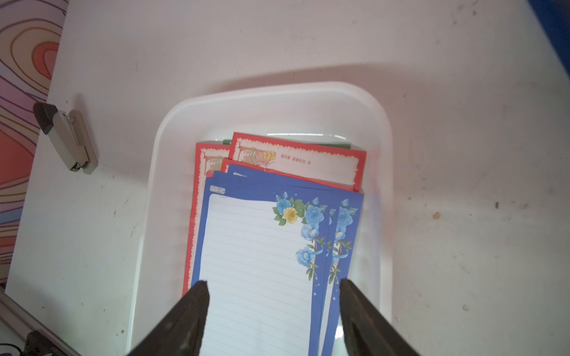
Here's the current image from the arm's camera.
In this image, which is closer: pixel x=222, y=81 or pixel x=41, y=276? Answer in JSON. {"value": "pixel x=222, y=81"}
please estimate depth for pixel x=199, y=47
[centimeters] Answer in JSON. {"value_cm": 33.6}
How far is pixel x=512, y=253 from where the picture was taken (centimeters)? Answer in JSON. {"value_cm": 17.2}
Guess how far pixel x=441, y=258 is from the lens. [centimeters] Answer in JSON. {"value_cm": 18.5}
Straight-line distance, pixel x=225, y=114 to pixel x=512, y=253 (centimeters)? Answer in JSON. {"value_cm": 30.9}
